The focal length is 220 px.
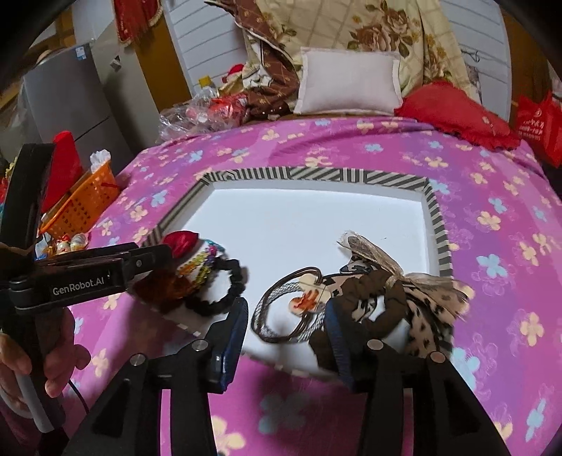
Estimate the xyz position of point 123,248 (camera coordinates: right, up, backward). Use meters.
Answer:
(-0.165, 0.001, -0.181)

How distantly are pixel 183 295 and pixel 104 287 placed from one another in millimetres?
115

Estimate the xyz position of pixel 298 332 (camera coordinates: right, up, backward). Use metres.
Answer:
(0.012, -0.066, -0.163)

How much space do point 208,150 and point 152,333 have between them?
485 mm

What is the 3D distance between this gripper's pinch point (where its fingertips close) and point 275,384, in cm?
6.8

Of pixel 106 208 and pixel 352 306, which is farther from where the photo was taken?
pixel 106 208

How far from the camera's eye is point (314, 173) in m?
0.265

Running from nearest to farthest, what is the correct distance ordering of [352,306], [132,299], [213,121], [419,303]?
1. [419,303]
2. [352,306]
3. [132,299]
4. [213,121]

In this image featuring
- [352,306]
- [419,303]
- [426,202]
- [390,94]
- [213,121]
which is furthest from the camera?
[213,121]

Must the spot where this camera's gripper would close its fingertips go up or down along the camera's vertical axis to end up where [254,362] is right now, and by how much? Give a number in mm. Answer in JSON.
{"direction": "down", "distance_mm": 55}

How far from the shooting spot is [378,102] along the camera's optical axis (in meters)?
0.572

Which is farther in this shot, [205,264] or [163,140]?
[163,140]

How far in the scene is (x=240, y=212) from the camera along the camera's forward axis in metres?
0.289

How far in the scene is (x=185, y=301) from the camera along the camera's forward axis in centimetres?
20.6

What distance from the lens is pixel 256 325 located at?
7.00 inches

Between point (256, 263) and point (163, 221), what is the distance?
0.154m

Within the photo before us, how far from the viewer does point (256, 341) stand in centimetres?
16.9

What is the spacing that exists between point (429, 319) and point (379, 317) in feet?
0.121

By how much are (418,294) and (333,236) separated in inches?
4.59

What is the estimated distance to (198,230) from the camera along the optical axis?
286 mm

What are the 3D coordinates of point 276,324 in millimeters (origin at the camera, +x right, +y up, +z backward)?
(-5, -64, -176)

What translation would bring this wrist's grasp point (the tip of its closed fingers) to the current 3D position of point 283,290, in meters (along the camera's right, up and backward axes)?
(-0.001, -0.001, -0.064)

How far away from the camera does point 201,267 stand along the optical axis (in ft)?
0.707

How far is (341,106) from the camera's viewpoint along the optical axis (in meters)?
0.631

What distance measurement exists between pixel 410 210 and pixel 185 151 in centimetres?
65.7

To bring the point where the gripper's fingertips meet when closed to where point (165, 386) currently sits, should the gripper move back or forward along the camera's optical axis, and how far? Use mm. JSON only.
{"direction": "back", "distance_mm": 70}

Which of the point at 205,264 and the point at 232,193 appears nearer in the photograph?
the point at 205,264
